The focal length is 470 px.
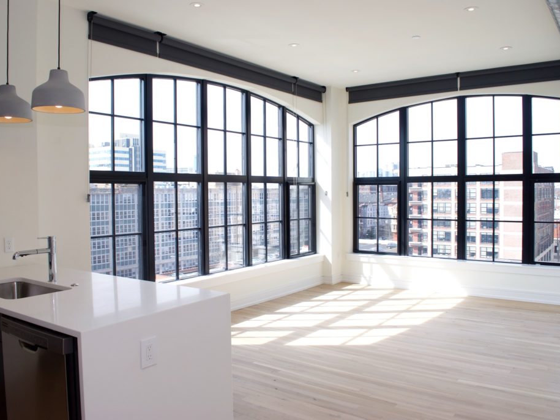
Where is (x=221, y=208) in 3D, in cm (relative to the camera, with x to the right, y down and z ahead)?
(-71, -2, 566)

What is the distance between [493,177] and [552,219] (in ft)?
2.92

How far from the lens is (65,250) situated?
153 inches

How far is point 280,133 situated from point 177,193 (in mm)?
2204

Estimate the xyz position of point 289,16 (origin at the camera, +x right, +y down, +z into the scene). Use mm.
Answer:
(88, -1759, 4245)

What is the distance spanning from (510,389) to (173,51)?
429 centimetres

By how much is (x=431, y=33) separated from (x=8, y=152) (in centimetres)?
404

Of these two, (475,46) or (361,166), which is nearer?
(475,46)

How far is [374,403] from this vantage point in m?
3.22

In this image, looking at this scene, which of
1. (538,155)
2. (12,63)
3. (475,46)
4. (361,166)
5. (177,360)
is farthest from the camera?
(361,166)

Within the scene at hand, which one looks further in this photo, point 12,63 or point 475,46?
point 475,46

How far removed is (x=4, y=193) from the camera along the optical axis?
10.9ft

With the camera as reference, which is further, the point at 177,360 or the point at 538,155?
the point at 538,155

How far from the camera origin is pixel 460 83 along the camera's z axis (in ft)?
21.4

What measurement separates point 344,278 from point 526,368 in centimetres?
384

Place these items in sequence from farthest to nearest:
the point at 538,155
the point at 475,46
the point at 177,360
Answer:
the point at 538,155 > the point at 475,46 > the point at 177,360

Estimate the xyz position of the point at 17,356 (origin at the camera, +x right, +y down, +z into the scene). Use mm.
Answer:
(-1214, 675, 2134)

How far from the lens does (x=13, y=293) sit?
2985 mm

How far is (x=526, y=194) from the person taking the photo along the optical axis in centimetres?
626

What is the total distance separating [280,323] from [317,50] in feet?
10.2

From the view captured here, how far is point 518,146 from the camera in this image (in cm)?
633

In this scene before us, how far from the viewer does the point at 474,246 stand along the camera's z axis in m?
6.67

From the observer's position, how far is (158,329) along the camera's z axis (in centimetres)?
214
